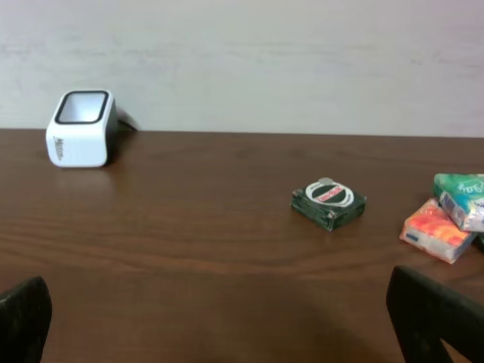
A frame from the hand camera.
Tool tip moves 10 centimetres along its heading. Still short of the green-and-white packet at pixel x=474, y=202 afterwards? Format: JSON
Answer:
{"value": true}
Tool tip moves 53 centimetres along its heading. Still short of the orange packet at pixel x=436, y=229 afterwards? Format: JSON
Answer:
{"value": false}
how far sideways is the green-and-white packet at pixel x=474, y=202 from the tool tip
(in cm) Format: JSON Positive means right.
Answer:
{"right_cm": 26.0}
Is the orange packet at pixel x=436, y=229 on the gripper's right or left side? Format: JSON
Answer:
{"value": "right"}
